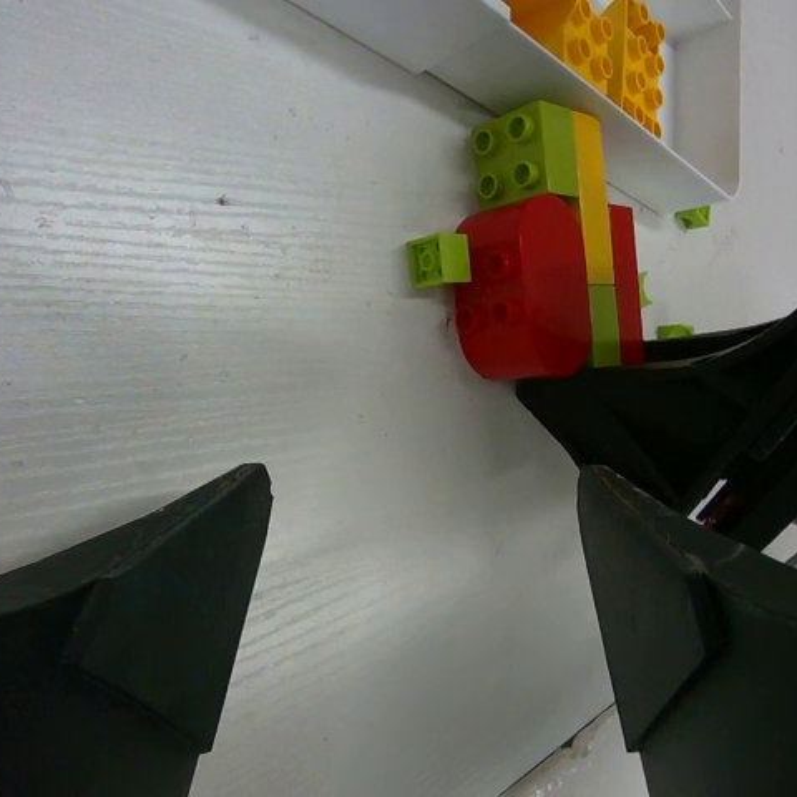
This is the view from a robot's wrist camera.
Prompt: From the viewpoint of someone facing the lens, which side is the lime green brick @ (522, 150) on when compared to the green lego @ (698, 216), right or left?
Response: right

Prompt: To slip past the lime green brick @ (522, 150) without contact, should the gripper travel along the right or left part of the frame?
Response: left

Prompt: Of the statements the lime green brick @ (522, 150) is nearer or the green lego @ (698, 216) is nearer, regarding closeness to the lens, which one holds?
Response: the lime green brick is nearer

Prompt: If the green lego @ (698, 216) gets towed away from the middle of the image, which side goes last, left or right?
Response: left

